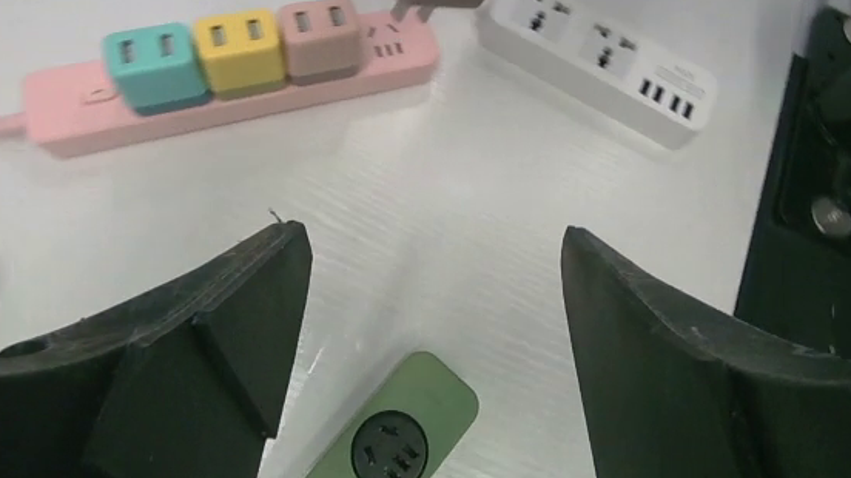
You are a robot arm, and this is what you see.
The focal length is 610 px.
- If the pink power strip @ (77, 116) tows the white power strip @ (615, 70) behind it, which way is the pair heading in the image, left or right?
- Left.
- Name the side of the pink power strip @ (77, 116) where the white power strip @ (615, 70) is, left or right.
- Right.
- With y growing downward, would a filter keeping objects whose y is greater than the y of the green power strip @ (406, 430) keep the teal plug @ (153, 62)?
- No.
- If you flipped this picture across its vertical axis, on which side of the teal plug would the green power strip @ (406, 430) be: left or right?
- Left.
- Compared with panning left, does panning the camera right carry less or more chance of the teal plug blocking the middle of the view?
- Less.
